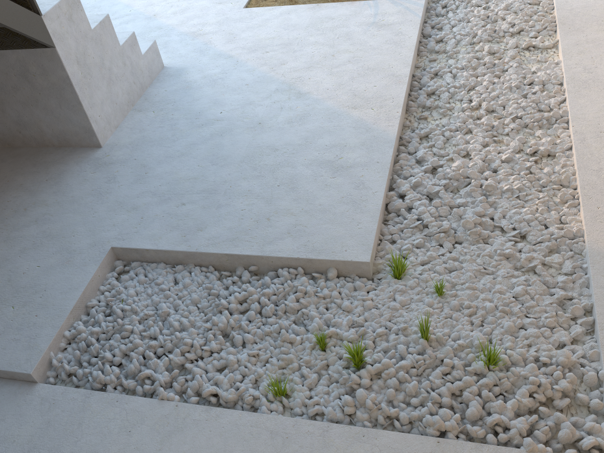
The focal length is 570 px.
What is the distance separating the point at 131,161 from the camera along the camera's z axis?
3153mm

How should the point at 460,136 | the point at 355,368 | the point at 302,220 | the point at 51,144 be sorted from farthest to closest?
the point at 51,144, the point at 460,136, the point at 302,220, the point at 355,368

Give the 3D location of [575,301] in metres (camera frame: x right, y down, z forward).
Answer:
(1.01, 0.28, 2.12)

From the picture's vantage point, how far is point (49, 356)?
2235 millimetres

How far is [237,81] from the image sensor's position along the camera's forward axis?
3.66 meters

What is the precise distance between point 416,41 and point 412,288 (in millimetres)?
2012

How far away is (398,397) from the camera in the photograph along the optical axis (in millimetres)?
1925

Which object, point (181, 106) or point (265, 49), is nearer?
point (181, 106)

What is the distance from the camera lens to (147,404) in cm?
202

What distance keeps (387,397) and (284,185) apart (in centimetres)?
123

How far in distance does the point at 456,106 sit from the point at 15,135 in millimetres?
2522

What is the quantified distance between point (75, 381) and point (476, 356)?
1.52 metres

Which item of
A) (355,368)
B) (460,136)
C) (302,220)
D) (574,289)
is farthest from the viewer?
(460,136)

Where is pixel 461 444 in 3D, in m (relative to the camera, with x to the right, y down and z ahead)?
(0.50, 0.68, 1.74)

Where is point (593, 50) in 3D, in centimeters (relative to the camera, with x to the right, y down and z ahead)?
(166, -99, 342)

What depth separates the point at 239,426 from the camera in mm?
1901

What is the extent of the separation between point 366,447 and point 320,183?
1338mm

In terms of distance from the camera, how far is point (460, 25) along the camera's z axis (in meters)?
3.97

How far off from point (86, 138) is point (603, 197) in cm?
265

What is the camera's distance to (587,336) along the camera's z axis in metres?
2.02

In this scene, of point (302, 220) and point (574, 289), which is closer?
point (574, 289)

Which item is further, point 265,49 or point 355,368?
point 265,49

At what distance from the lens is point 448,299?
7.23 feet
